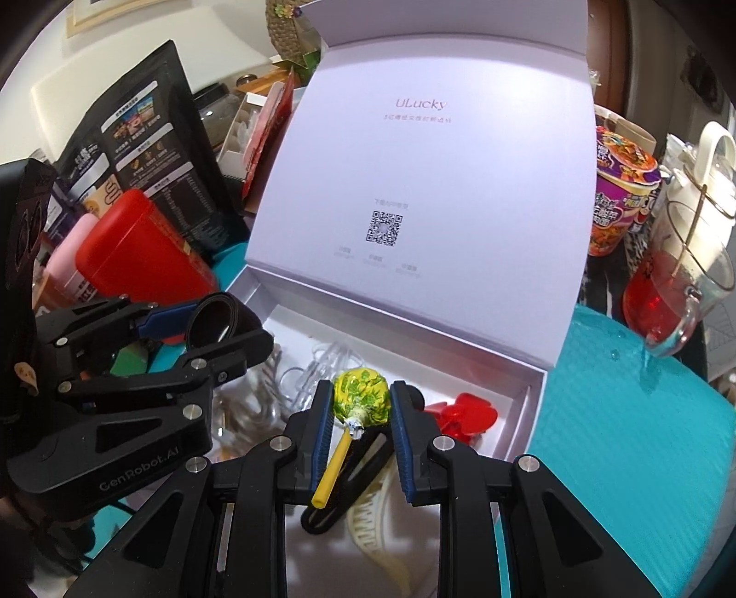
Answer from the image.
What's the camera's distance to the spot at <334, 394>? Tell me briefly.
Approximately 4.3 in.
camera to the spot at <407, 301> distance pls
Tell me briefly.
Looks like 5.9 in.
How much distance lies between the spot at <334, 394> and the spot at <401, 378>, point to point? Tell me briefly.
Estimated: 3.7 in.
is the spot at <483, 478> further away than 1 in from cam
Yes
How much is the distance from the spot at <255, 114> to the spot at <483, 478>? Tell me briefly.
Estimated: 13.3 in.
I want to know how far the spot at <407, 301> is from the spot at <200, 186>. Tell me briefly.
approx 9.5 in
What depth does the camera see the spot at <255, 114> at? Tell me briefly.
Estimated at 9.1 in.
